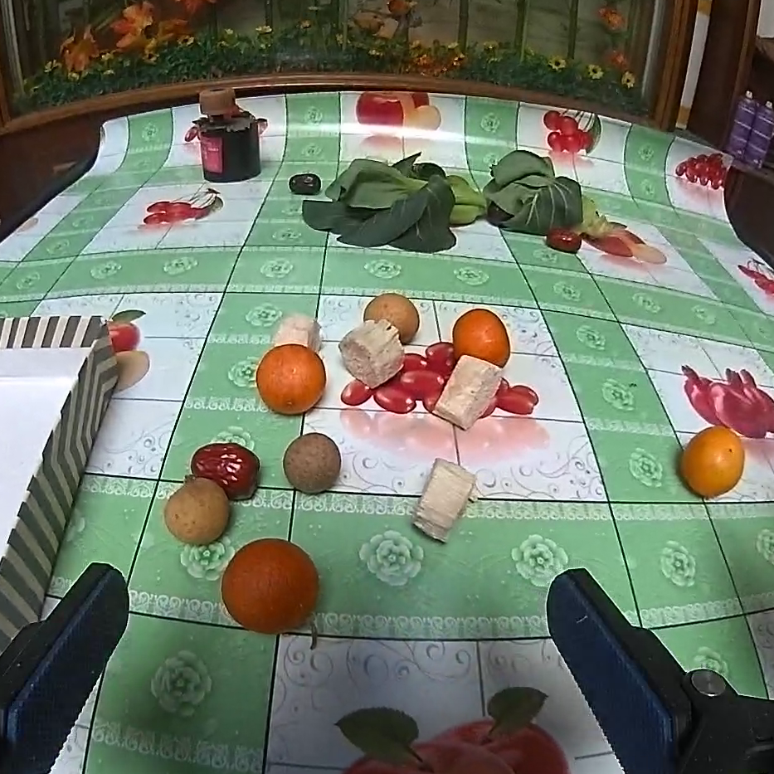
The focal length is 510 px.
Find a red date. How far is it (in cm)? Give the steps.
Position in the image: (225, 468)
Opposite edges: (197, 448), (257, 485)
Apparent span = √((257 − 197)² + (485 − 448)²) = 70 px
Actual span ≈ 2.7 cm
Distance = focal length × actual span ÷ apparent span = 510 × 2.7 ÷ 70 = 19.7 cm
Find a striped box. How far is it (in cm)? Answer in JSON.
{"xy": [70, 425], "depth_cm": 18.8}
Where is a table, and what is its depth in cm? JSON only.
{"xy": [509, 284], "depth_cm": 31.1}
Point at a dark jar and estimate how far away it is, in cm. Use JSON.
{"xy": [231, 143], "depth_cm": 40.6}
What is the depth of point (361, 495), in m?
0.202
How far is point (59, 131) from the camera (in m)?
0.990
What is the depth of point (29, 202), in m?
0.422
